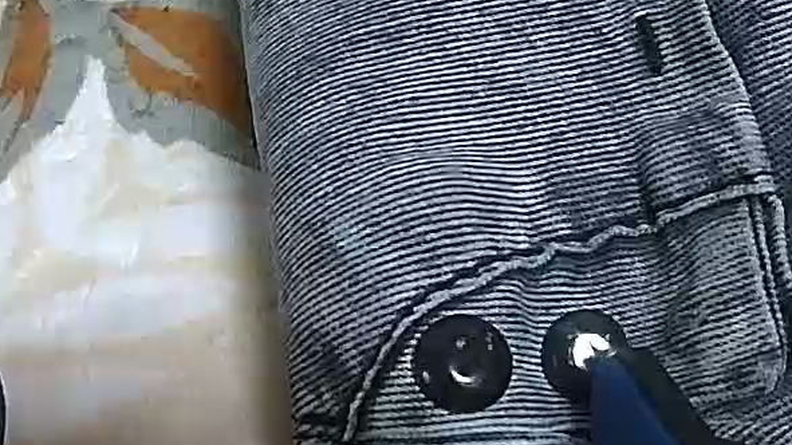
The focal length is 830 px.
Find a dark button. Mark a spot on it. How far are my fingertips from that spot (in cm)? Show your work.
Where the fingertips would meet: at (287, 355), depth: about 13.1 cm
Dark button: at (465, 365), depth: about 11.1 cm
Forward = object depth - fingertip depth = 11.1 - 13.1 = -2.0 cm
Right of the fingertips: about 2.5 cm
Down from the fingertips: about -0.3 cm
Distance = sqrt(forward^2 + right^2 + down^2) = sqrt((-2.0)^2 + 2.5^2 + (-0.3)^2) = 3.2 cm
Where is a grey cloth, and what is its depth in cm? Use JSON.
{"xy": [748, 86], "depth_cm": 12.5}
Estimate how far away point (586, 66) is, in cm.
13.3
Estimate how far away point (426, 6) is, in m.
0.143
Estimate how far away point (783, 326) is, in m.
0.104
